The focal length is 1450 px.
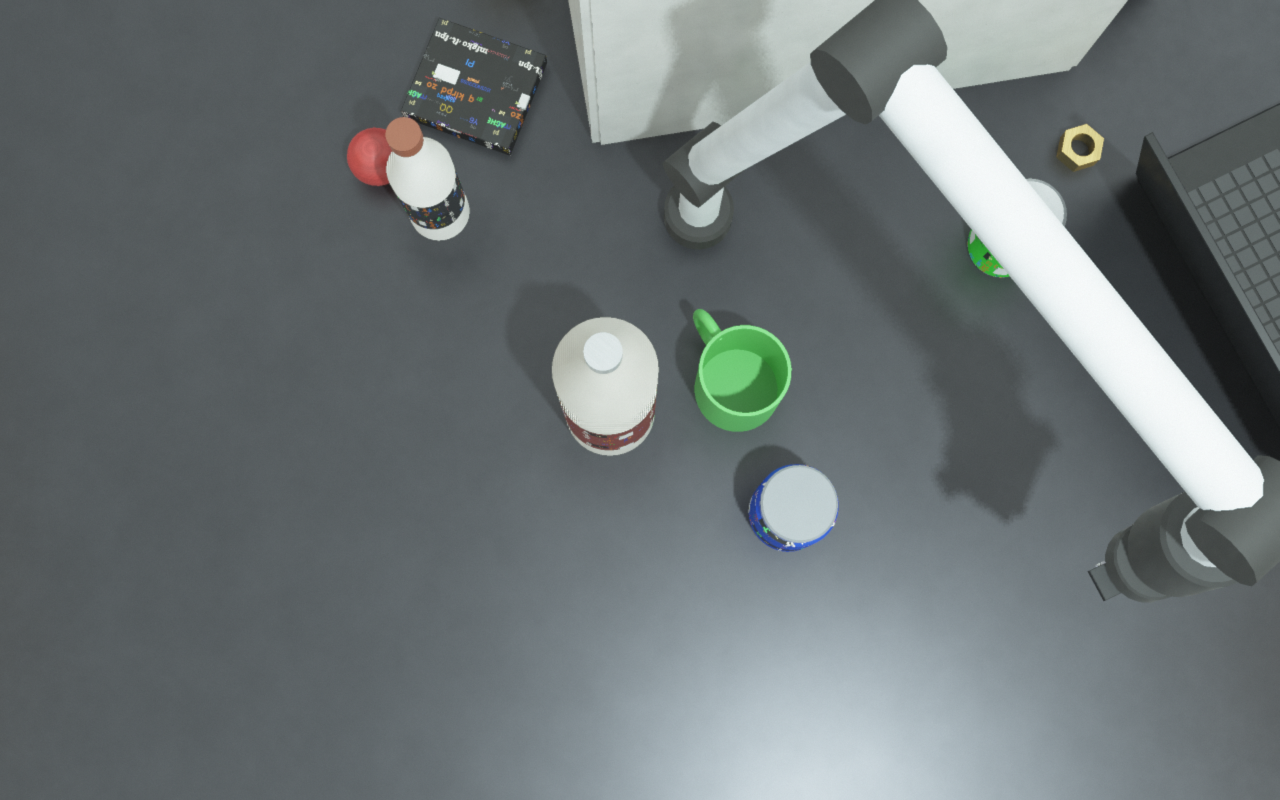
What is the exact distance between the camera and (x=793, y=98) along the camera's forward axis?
0.929m

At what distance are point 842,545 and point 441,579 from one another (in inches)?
15.34

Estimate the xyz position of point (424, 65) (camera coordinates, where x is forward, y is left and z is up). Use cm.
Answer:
(146.1, 21.7, 33.7)

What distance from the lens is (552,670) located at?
139.0 cm

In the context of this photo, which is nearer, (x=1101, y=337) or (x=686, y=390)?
(x=1101, y=337)

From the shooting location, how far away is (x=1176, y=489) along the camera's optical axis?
1.418 m

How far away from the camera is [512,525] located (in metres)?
1.411

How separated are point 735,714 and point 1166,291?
60.0 cm

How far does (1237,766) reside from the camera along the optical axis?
137.8 cm

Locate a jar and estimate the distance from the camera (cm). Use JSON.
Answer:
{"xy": [793, 508], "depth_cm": 130.4}

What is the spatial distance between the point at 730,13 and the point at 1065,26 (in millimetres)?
362

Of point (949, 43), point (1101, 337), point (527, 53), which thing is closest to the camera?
point (1101, 337)

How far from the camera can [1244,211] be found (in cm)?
144.9

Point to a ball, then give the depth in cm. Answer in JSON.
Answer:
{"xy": [369, 156], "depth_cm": 141.1}

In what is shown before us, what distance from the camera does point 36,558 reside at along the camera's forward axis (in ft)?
4.610

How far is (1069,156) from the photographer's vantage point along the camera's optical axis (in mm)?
1450

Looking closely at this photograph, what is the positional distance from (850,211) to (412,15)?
0.492 metres

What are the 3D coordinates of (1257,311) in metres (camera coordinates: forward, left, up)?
(1.433, -0.609, 0.087)

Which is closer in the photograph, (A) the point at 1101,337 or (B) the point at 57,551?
(A) the point at 1101,337
